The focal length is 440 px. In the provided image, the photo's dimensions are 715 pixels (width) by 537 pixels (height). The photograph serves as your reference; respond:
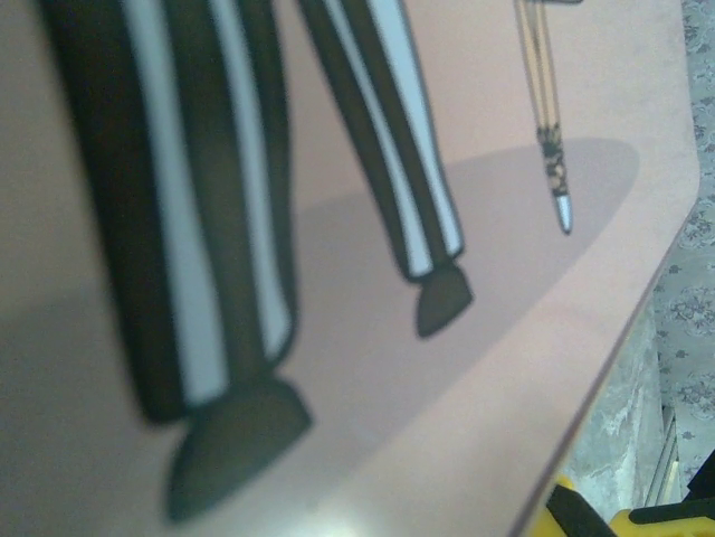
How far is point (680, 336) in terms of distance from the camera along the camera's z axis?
574mm

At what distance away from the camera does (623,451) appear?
1.304ft

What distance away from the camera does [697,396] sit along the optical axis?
0.576 m

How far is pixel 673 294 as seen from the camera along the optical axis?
57.1 cm

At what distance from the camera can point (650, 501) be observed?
476 millimetres

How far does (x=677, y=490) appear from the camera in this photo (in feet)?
1.895

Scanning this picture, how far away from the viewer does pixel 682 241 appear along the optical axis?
55.7 centimetres
